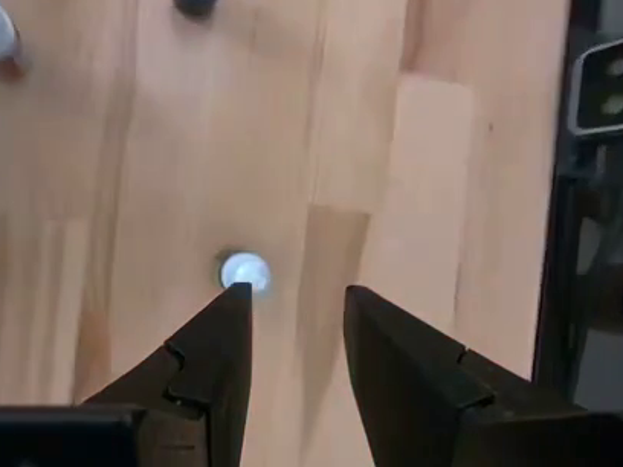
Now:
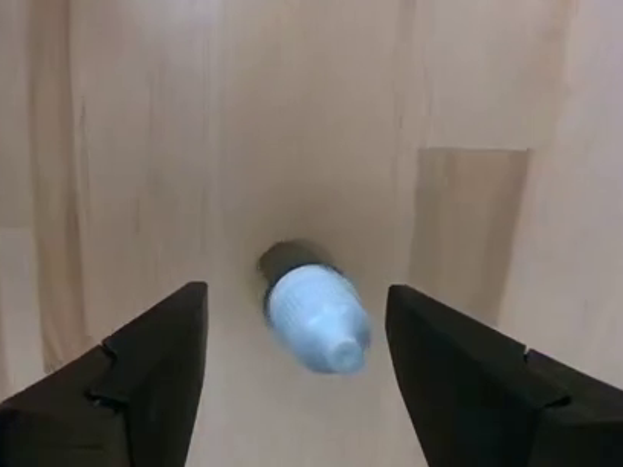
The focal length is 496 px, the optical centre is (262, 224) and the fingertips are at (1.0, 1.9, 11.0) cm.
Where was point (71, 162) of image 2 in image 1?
[117, 189]
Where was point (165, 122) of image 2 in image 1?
[172, 170]
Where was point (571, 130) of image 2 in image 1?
[393, 205]
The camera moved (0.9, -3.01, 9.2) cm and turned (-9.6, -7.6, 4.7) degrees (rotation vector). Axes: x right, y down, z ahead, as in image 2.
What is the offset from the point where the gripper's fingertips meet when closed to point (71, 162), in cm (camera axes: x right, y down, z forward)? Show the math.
In image 1: (117, 189)
Lens distortion: small
With the camera's turn undone = (117, 189) rotated by (9.6, 7.6, -4.7) degrees = (178, 115)
Disparity in x = 178 - 71 = 107 px
Pixels from centre = 178 - 262 = -84 px
Depth = (focal length · move right - pixels from centre · move ahead) / disparity = (496 · 0.9 - (-84) · 9.2) / 107 = (446.4 - (-772.8)) / 107 = 1219.2 / 107 = 11.4 cm
Right of the camera = (x - centre x) · depth / focal length = (71 - 262) · 11.4 / 496 = -4.4 cm
Down from the camera = (y - centre y) · depth / focal length = (162 - 224) · 11.4 / 496 = -1.4 cm
Offset = (right, down, depth) - fingertips = (-4.4, -1.4, 11.4) - (1.0, 1.9, 11.0) = (-5.4, -3.3, 0.4) cm
Between the fingers? no
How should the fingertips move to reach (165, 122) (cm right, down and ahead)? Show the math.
In image 1: (172, 170)
Lens distortion: small
With the camera's turn undone = (172, 170) rotated by (9.6, 7.6, -4.7) degrees = (229, 90)
Disparity in x = 229 - 165 = 64 px
Pixels from centre = 229 - 262 = -33 px
Depth = (focal length · move right - pixels from centre · move ahead) / disparity = (496 · 0.9 - (-33) · 9.2) / 64 = (446.4 - (-303.6)) / 64 = 750 / 64 = 11.7 cm
Right of the camera = (x - centre x) · depth / focal length = (165 - 262) · 11.7 / 496 = -2.3 cm
Down from the camera = (y - centre y) · depth / focal length = (122 - 224) · 11.7 / 496 = -2.4 cm
Offset = (right, down, depth) - fingertips = (-2.3, -2.4, 11.7) - (1.0, 1.9, 11.0) = (-3.3, -4.3, 0.7) cm
Between the fingers? no
